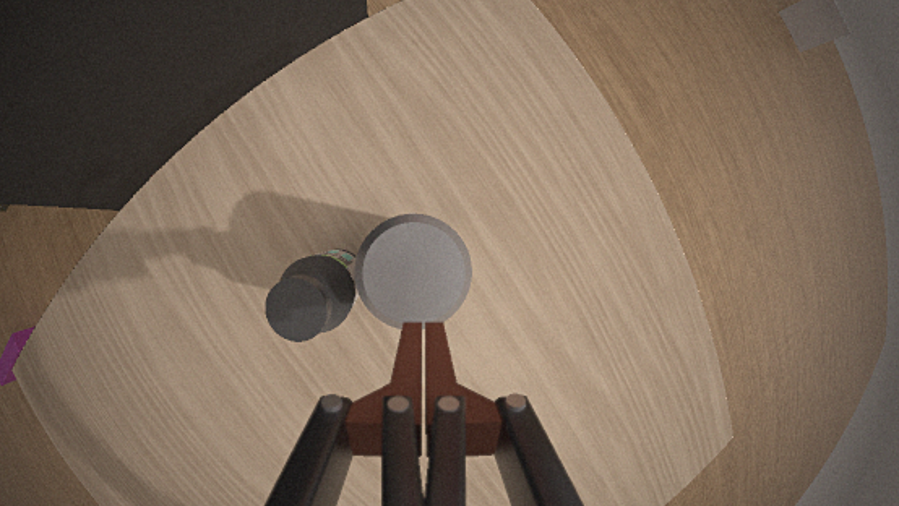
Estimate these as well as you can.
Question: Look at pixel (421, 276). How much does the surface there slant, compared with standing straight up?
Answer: Roughly 90 deg.

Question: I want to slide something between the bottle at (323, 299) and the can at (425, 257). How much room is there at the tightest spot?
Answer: Roughly 0.3 inches.

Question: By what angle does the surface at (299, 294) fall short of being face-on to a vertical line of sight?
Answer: Roughly 0 deg.

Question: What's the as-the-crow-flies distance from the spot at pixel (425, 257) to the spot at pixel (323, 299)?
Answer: Roughly 1.9 inches.

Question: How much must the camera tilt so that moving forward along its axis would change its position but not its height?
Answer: Roughly 81 deg.

